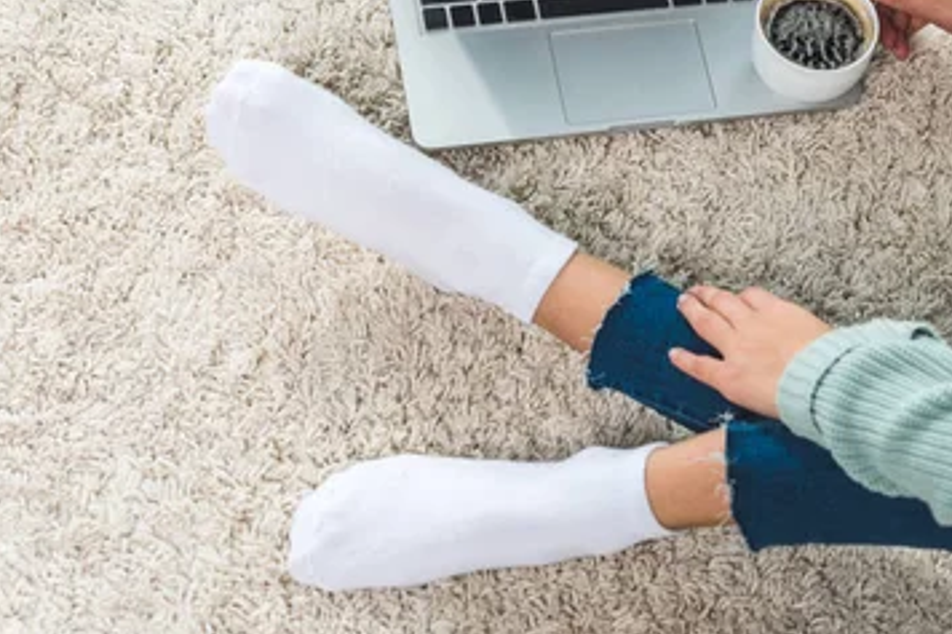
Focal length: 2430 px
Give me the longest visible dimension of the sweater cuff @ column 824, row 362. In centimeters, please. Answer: 9.5
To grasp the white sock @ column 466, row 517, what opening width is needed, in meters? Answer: 0.073
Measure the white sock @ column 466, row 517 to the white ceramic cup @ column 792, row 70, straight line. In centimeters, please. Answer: 36.7
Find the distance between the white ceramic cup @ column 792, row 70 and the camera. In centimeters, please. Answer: 163.3
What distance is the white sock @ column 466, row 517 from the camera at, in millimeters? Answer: 1553
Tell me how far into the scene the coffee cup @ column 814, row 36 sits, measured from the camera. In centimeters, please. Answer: 164.8
